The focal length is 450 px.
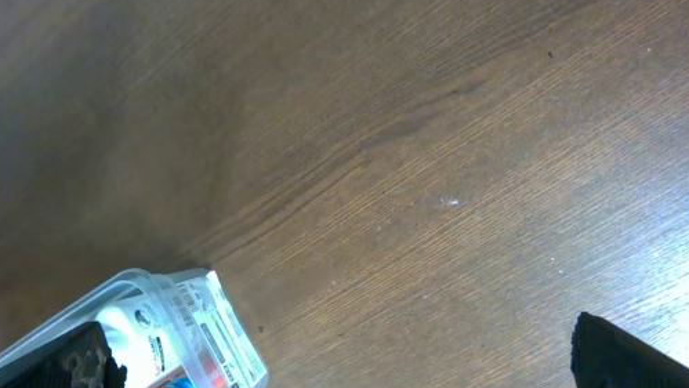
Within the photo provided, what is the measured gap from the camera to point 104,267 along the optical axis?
1.310 ft

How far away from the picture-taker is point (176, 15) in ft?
1.266

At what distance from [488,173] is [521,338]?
0.120 meters

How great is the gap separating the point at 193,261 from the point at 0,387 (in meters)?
0.327

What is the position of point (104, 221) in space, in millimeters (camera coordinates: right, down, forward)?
(-220, 25, 400)

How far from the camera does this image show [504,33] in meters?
0.328

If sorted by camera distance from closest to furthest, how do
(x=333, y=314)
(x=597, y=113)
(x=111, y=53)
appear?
(x=597, y=113) → (x=333, y=314) → (x=111, y=53)

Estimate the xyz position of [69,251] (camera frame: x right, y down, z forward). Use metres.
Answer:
(-0.258, 0.054, 0.408)

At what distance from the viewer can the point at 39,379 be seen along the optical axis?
0.225 ft

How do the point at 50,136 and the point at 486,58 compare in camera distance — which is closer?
the point at 486,58

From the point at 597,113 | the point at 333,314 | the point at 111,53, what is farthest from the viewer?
the point at 111,53

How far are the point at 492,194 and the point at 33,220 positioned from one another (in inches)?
16.43

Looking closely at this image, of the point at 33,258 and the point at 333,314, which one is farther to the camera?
the point at 33,258

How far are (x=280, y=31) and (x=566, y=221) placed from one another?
0.860ft

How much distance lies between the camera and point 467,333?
333mm

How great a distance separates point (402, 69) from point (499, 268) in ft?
0.537

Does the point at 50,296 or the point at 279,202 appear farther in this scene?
the point at 50,296

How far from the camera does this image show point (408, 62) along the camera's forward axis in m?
0.343

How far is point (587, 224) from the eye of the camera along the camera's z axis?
31.7cm

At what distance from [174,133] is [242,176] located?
75 mm

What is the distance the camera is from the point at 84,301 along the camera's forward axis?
284mm

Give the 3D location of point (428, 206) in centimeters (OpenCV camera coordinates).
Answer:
(6.3, 0.9, 33.9)

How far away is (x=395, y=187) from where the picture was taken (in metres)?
0.344
